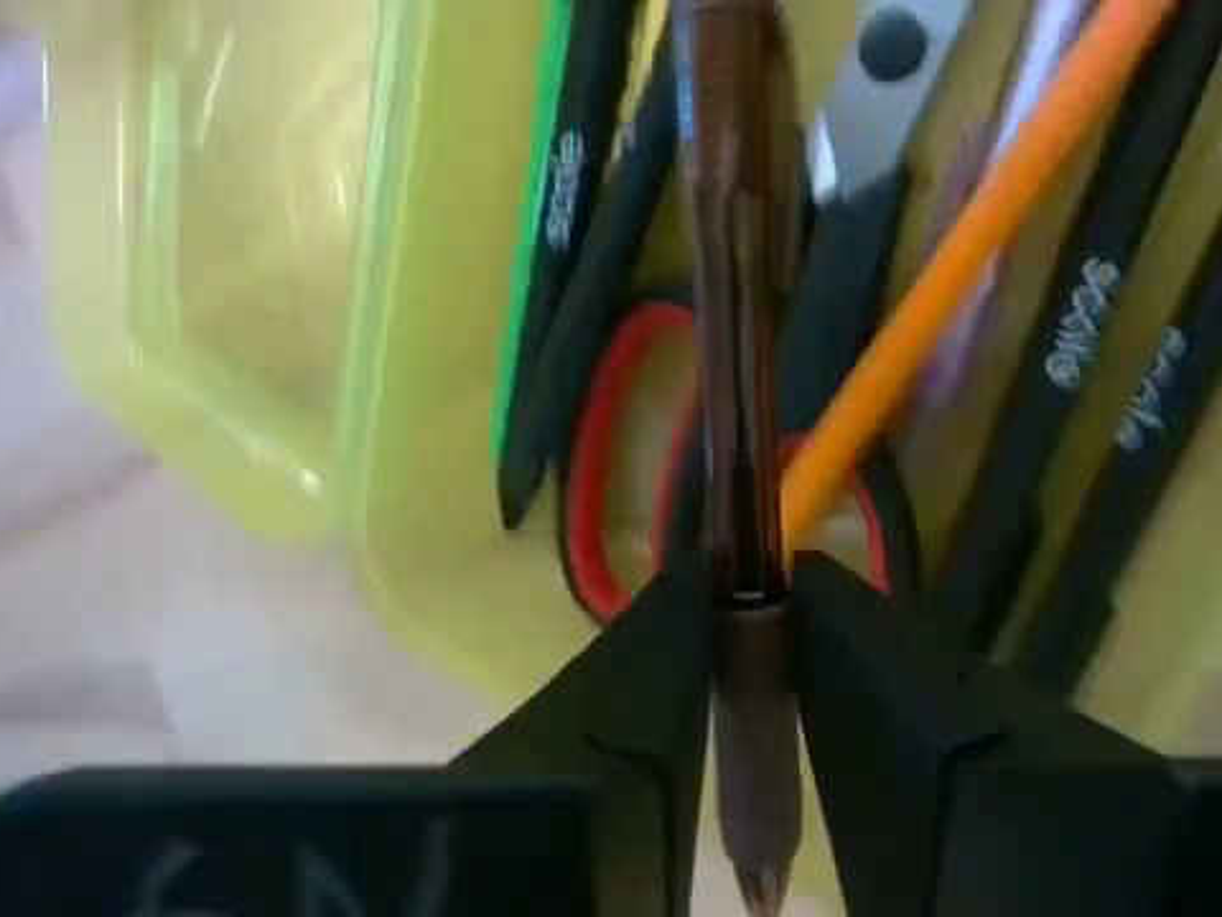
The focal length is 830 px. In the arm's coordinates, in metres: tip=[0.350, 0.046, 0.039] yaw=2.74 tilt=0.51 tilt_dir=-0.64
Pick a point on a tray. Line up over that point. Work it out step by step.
Tray: pixel (1202, 612)
Going straight down, the gripper lands at: (768, 600)
Error right in the image ≈ 0.054 m
Error up in the image ≈ -0.011 m
Image right, in the arm's axes = (cos(yaw), sin(yaw)) = (cos(2.74), sin(2.74)) = (-0.920, 0.391)
Image up, in the arm's axes = (-sin(yaw), cos(yaw)) = (-0.391, -0.920)
Move = error right × image right + error up × image up = 0.054 × (-0.920, 0.391) + (-0.011) × (-0.391, -0.920) = (-0.045, 0.031) m
Goal = tip + move = (0.350, 0.046) + (-0.045, 0.031) = (0.305, 0.077) m
Length of the move = √((-0.045)² + 0.031²) = 0.055 m
Lined up to begin with (within 0.02 m)? 0.055 ≥ 0.02, so no
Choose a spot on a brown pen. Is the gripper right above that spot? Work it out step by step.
Brown pen: pixel (724, 233)
Going straight down, the gripper lands at: (768, 600)
Error right in the image ≈ -0.002 m
Error up in the image ≈ 0.046 m
Image right, in the arm's axes = (cos(yaw), sin(yaw)) = (cos(2.74), sin(2.74)) = (-0.920, 0.391)
Image up, in the arm's axes = (-sin(yaw), cos(yaw)) = (-0.391, -0.920)
Move = error right × image right + error up × image up = -0.002 × (-0.920, 0.391) + 0.046 × (-0.391, -0.920) = (-0.016, -0.043) m
Goal = tip + move = (0.350, 0.046) + (-0.016, -0.043) = (0.334, 0.003) m
Length of the move = √((-0.016)² + (-0.043)²) = 0.046 m
Lined up (within 0.02 m)? 0.046 ≥ 0.02, so no
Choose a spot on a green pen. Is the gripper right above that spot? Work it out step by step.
Green pen: pixel (553, 233)
Going straight down, the gripper lands at: (768, 600)
Error right in the image ≈ -0.055 m
Error up in the image ≈ 0.047 m
Image right, in the arm's axes = (cos(yaw), sin(yaw)) = (cos(2.74), sin(2.74)) = (-0.920, 0.391)
Image up, in the arm's axes = (-sin(yaw), cos(yaw)) = (-0.391, -0.920)
Move = error right × image right + error up × image up = -0.055 × (-0.920, 0.391) + 0.047 × (-0.391, -0.920) = (0.032, -0.065) m
Goal = tip + move = (0.350, 0.046) + (0.032, -0.065) = (0.382, -0.019) m
Length of the move = √(0.032² + (-0.065)²) = 0.072 m
Lined up (within 0.02 m)? 0.072 ≥ 0.02, so no
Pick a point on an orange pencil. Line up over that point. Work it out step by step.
Orange pencil: pixel (938, 284)
Going straight down, the gripper lands at: (768, 600)
Error right in the image ≈ 0.013 m
Error up in the image ≈ 0.040 m
Image right, in the arm's axes = (cos(yaw), sin(yaw)) = (cos(2.74), sin(2.74)) = (-0.920, 0.391)
Image up, in the arm's axes = (-sin(yaw), cos(yaw)) = (-0.391, -0.920)
Move = error right × image right + error up × image up = 0.013 × (-0.920, 0.391) + 0.040 × (-0.391, -0.920) = (-0.028, -0.032) m
Goal = tip + move = (0.350, 0.046) + (-0.028, -0.032) = (0.322, 0.014) m
Length of the move = √((-0.028)² + (-0.032)²) = 0.043 m
Lined up to begin with (within 0.02 m)? 0.043 ≥ 0.02, so no
